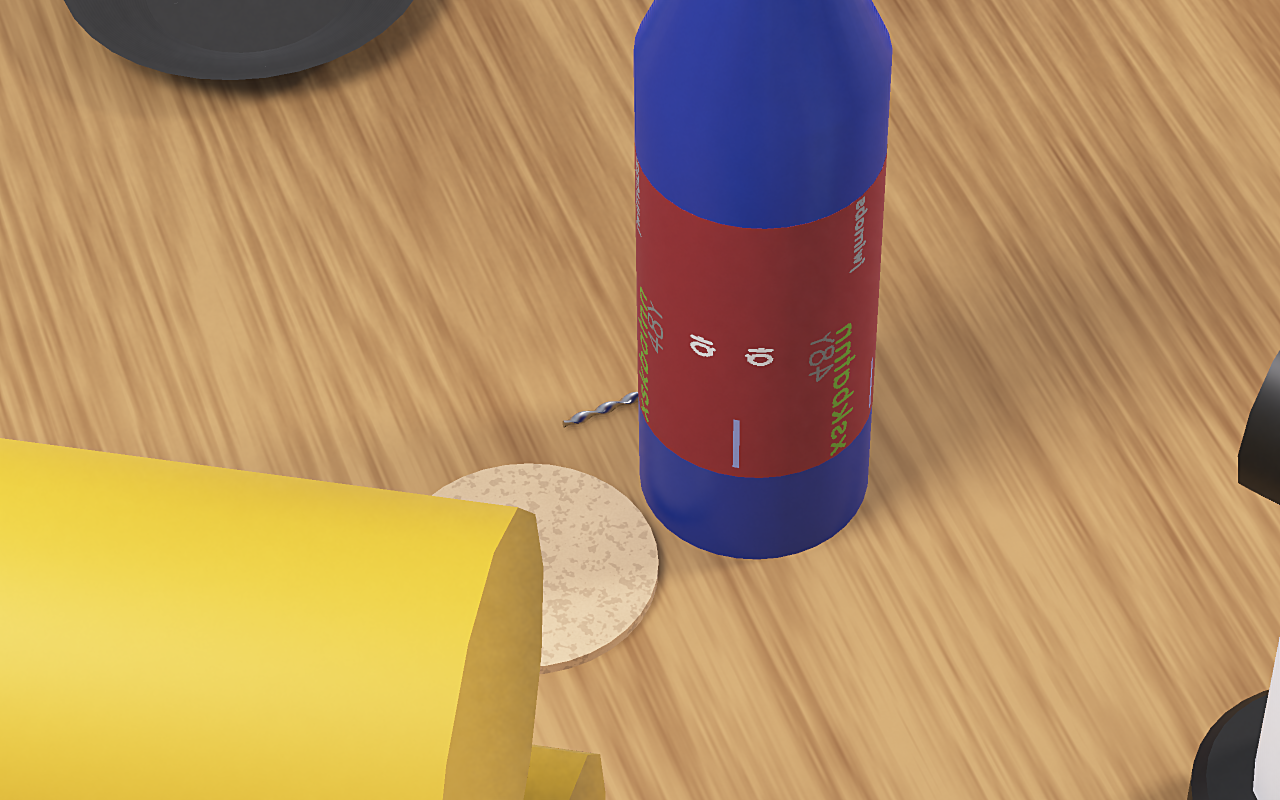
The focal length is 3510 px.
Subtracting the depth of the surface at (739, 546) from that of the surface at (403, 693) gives -46 centimeters.
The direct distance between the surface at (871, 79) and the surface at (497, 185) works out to 27 centimeters.
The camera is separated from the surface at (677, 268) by 105 centimeters.
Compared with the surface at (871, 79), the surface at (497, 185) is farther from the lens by 25 centimeters.
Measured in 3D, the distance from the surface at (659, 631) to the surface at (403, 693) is 44 centimeters.
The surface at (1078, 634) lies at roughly 112 centimeters from the camera.
